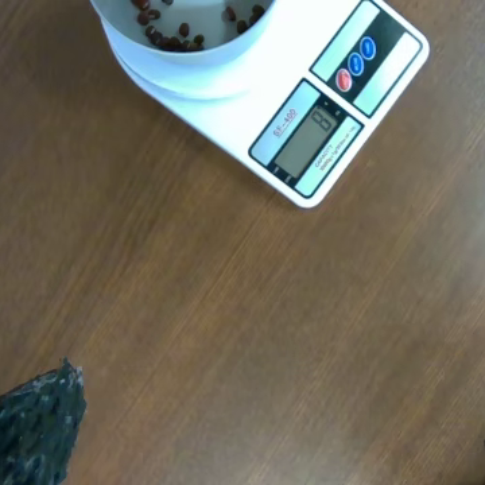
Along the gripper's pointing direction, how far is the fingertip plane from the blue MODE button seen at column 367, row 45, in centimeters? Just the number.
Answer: 27.1
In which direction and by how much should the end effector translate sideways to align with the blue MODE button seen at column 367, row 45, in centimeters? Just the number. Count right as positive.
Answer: 5.2
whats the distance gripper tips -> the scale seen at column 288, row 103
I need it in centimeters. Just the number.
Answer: 25.0
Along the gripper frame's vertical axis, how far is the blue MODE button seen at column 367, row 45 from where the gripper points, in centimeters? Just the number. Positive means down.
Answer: -6.2
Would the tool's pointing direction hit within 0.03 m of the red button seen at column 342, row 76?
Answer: No.
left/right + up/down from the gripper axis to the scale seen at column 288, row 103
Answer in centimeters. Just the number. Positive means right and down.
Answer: -0.4, -2.5
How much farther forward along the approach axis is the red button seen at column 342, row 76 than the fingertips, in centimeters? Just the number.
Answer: 26.0
